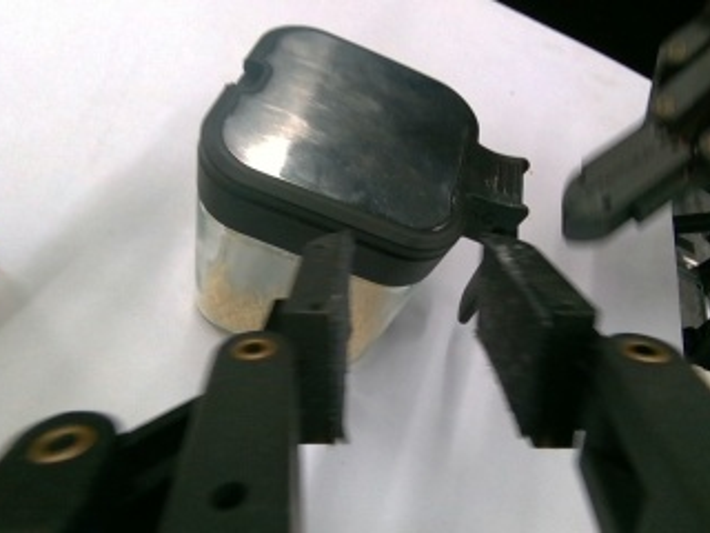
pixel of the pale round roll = not found
lens-to-dark lid @ (342, 134) distance = 13.2 cm
